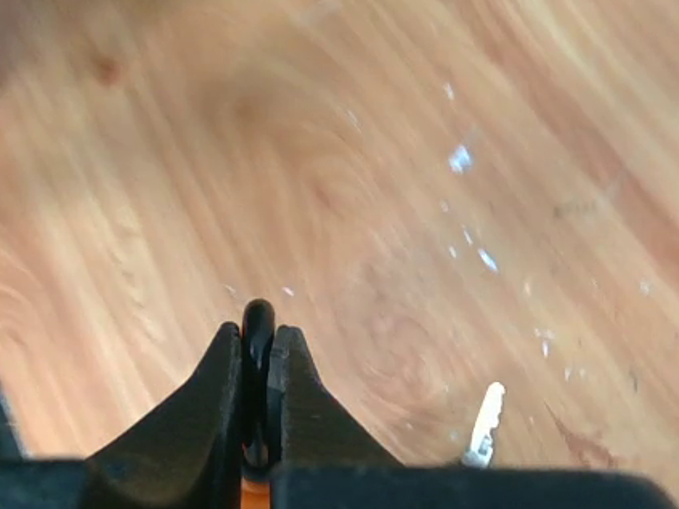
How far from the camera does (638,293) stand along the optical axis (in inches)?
9.79

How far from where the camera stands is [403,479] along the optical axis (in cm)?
3.3

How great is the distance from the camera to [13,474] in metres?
0.03

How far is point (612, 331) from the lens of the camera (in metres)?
0.25

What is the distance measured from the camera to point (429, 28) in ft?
0.94

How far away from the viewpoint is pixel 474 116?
0.28 m

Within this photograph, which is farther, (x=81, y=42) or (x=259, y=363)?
(x=81, y=42)

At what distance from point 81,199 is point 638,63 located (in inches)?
9.47

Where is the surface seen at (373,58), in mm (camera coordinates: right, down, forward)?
(14, -82, 291)

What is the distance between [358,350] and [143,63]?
0.556ft

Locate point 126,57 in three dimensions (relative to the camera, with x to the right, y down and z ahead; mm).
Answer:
(-102, -94, 323)

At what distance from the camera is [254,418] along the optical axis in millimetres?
97

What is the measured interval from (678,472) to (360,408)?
10.9 cm

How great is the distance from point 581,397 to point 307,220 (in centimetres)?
12.2

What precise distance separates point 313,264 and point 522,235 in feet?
0.27

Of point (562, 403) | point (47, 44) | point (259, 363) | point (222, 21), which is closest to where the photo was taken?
point (259, 363)

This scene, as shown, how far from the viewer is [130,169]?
309 mm

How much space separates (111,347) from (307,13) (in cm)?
17.0

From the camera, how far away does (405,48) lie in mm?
289

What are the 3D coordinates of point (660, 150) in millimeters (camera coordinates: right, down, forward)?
(115, -38, 256)

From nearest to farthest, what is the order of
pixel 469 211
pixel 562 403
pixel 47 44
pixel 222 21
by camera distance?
pixel 562 403, pixel 469 211, pixel 222 21, pixel 47 44

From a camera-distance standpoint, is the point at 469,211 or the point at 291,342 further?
the point at 469,211

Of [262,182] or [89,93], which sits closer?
[262,182]
